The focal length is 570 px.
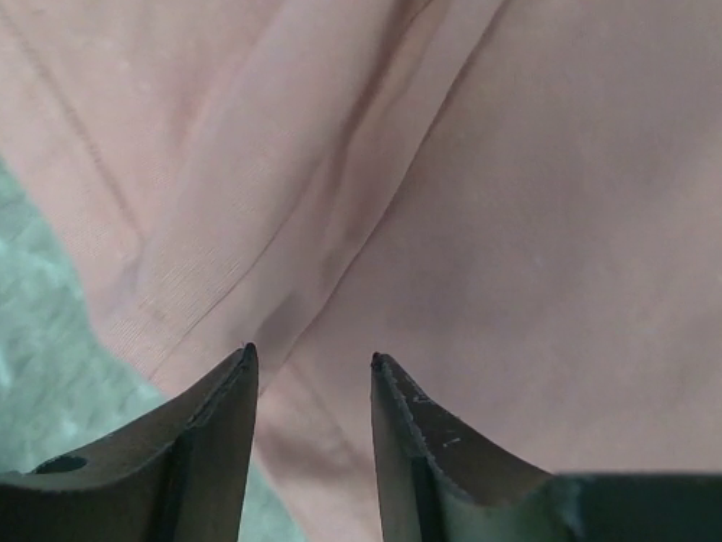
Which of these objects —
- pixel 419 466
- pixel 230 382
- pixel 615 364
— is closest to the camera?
pixel 419 466

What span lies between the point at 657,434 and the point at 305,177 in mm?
128

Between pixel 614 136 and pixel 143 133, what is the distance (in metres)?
0.127

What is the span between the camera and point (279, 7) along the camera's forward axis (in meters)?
0.146

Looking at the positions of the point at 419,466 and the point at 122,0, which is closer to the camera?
the point at 419,466

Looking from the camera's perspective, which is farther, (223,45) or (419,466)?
(223,45)

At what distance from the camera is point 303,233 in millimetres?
157

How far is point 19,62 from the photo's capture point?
0.157 metres

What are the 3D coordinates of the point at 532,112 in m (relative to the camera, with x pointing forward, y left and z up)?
(0.147, -0.043, 0.040)

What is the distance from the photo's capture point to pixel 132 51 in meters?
0.153

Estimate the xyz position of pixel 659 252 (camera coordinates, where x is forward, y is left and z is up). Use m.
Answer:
(0.154, -0.079, 0.005)

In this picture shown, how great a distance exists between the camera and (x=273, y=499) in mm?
191

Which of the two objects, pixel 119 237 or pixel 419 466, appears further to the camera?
pixel 119 237

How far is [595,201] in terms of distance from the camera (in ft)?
0.498

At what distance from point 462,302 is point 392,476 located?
7.6cm

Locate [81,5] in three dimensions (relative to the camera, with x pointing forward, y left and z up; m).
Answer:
(0.151, 0.075, 0.072)

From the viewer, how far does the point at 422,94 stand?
149 millimetres

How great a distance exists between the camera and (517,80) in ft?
0.477

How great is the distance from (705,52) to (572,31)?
0.103 ft

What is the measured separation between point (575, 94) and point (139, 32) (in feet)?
0.378

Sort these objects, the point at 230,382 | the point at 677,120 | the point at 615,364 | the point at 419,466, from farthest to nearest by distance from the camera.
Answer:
the point at 615,364, the point at 677,120, the point at 230,382, the point at 419,466

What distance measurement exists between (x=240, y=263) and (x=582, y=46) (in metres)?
0.103

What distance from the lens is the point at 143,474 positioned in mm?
67
